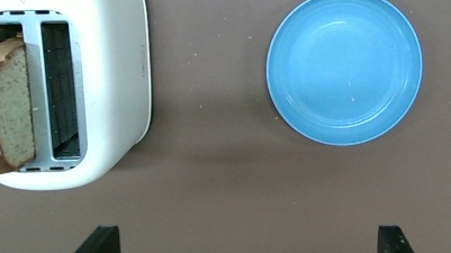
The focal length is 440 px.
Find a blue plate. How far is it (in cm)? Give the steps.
Pixel: (345, 53)
Edges: (288, 123), (399, 11)
Size in pixels = sqrt((399 - 288)**2 + (123 - 11)**2) = 158 px
Actual size ~ 19.9 cm
Distance = focal length * actual size / size in pixels = 440 * 19.9 / 158 = 55.4 cm
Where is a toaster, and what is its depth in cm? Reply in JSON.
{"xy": [75, 8], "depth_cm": 38.9}
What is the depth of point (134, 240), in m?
0.59
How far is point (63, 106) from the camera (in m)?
0.42
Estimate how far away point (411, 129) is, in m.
0.59
